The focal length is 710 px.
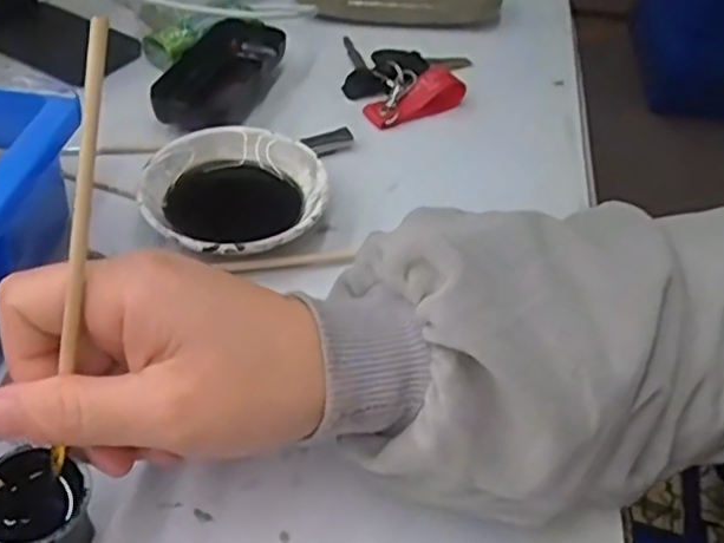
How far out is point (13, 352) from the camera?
21.0 centimetres

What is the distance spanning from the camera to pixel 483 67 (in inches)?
19.76

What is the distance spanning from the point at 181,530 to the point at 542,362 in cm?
14.4

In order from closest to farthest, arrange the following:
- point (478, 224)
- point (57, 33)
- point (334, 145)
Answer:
point (478, 224) < point (334, 145) < point (57, 33)

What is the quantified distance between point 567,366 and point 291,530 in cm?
11.6

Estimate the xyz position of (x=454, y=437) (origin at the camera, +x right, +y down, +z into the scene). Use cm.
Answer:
(2.9, 5.2, 22.7)

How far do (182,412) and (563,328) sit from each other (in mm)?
126

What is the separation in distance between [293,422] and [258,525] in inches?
2.67

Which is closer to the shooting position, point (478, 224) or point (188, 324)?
point (188, 324)

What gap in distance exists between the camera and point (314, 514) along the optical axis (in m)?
0.266

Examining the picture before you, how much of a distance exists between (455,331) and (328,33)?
0.356 metres

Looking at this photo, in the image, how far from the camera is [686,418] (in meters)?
0.276

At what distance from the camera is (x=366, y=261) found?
0.267 metres

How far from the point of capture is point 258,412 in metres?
0.213

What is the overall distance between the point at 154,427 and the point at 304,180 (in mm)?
203

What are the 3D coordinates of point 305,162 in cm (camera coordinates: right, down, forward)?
(-3.1, -5.9, 38.3)

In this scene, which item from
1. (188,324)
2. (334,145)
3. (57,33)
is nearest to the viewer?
(188,324)

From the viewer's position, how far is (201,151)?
15.14 inches

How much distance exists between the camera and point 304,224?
1.122 feet

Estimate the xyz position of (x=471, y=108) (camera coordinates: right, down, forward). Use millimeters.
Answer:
(73, -109, 479)

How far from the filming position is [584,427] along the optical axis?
0.229 metres

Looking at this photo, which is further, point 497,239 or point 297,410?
point 497,239

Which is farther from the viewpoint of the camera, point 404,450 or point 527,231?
point 527,231
